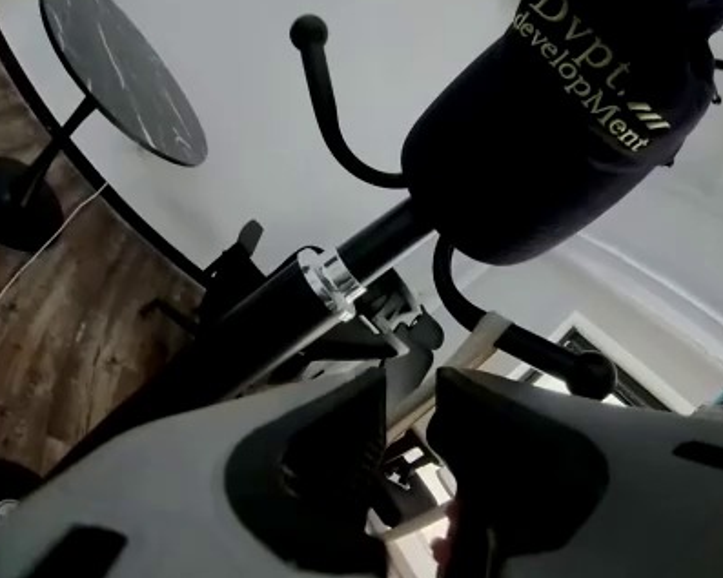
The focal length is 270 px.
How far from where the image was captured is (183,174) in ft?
3.964

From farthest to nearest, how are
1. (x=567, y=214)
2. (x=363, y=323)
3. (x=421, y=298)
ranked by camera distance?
(x=421, y=298)
(x=363, y=323)
(x=567, y=214)

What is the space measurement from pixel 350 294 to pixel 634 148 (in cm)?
16.9

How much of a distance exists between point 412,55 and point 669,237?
2158 millimetres

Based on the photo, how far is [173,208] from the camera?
4.261ft

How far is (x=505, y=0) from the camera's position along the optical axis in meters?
1.015

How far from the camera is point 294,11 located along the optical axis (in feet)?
2.900

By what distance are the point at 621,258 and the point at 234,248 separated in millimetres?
1934

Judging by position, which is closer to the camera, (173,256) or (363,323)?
(363,323)

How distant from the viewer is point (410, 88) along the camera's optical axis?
1291 millimetres

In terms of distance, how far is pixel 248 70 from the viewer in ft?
3.303

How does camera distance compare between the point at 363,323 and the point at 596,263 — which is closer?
the point at 363,323

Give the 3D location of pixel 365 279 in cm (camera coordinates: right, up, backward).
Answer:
(0.2, 0.6, -17.5)

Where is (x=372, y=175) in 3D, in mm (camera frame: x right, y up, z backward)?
(5, 67, -154)

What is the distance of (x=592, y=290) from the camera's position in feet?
4.829

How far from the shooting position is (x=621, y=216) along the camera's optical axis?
1429mm

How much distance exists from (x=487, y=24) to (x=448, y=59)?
0.405 metres

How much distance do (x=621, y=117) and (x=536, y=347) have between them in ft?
0.350

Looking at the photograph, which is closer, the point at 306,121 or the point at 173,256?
the point at 306,121

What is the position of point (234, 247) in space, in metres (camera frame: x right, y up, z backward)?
(-0.516, 0.155, -1.084)

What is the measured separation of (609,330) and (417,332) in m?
1.251

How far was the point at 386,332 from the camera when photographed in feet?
2.776

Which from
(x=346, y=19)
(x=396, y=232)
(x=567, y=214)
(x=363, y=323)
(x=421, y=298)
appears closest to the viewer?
(x=567, y=214)
